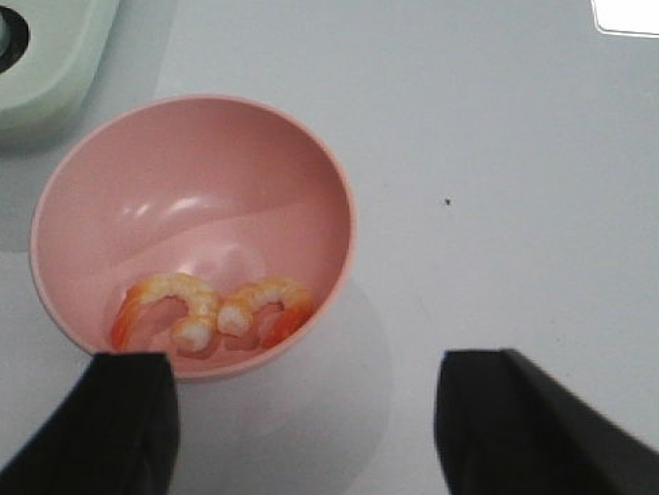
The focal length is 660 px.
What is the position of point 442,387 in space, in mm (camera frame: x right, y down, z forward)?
(18, 23, 110)

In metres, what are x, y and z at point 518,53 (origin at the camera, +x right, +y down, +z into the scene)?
(0.114, -0.118, 0.404)

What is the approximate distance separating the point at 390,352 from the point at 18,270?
0.185 meters

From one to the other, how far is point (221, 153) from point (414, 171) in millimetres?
106

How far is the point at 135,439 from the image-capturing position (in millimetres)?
87

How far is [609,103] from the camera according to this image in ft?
1.274

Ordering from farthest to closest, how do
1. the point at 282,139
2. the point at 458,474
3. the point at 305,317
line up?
1. the point at 282,139
2. the point at 305,317
3. the point at 458,474

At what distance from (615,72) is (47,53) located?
0.318m

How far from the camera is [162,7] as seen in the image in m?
0.410

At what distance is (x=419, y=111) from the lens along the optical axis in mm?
379

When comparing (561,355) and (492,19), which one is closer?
(561,355)

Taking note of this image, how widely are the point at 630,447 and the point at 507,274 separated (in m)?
0.252

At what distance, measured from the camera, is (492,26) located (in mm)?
415

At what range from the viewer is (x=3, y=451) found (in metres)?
0.279

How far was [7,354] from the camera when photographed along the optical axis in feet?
0.985

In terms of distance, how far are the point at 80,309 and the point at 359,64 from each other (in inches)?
8.63

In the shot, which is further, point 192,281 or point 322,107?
point 322,107

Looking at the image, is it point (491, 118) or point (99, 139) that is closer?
point (99, 139)

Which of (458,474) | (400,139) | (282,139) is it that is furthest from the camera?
(400,139)

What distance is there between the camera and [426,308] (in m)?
0.320

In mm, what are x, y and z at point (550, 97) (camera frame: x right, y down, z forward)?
(128, -87, 388)

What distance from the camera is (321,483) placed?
0.280 meters

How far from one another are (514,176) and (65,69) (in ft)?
0.772
